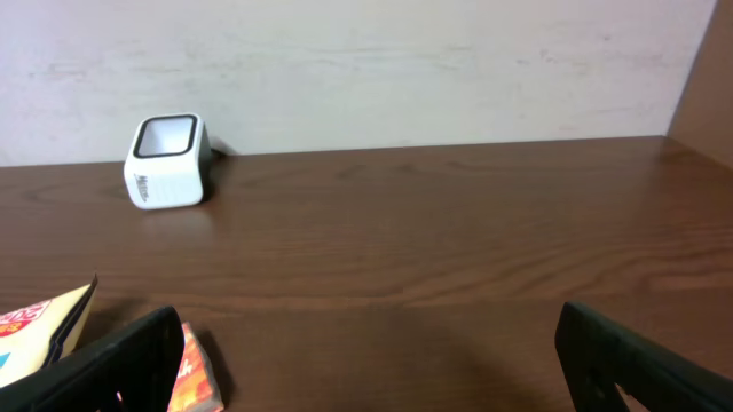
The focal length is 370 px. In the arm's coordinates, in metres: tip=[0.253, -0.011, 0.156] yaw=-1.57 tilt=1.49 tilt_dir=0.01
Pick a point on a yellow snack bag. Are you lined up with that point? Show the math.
Yellow snack bag: pixel (41, 326)
Going straight down, the gripper lands: below the image
Offset right in the image ≈ -0.229 m
Offset up in the image ≈ 0.112 m
Image right, in the arm's axes = (cos(yaw), sin(yaw)) = (cos(-1.57), sin(-1.57)) = (0.001, -1.000)
Image up, in the arm's axes = (-sin(yaw), cos(yaw)) = (1.000, 0.001)
Move = offset right · image right + offset up · image up = -0.229 · (0.001, -1.000) + 0.112 · (1.000, 0.001) = (0.112, 0.229) m
Target = tip + move = (0.253, -0.011) + (0.112, 0.229) = (0.365, 0.218) m
Length of the move = √(0.112² + 0.229²) = 0.255 m
Lined up (within 0.02 m)? 0.255 ≥ 0.02, so no
